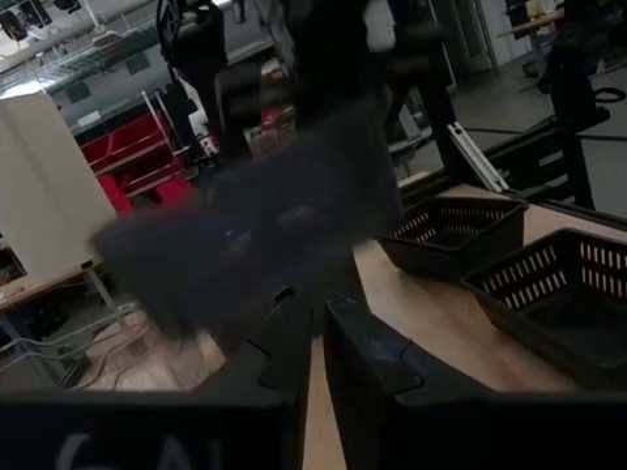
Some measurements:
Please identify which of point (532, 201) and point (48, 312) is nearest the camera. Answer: Point (532, 201).
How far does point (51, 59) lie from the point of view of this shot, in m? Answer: 4.19 m.
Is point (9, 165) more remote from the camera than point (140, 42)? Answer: No.
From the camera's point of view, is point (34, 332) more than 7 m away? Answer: No.
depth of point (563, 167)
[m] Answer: 0.83 m.
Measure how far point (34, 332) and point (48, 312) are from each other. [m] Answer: 0.26 m.
